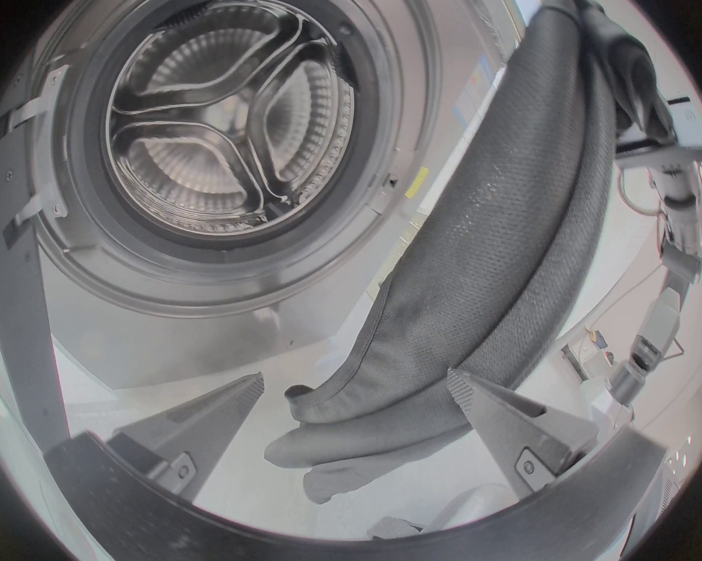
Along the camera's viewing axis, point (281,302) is 311 millimetres out.
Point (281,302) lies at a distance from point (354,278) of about 149 millimetres.
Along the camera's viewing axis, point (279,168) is 437 millimetres out.
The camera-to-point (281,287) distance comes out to 291 millimetres.
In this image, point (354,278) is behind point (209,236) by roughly 150 millimetres.
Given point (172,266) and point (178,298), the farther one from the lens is point (178,298).
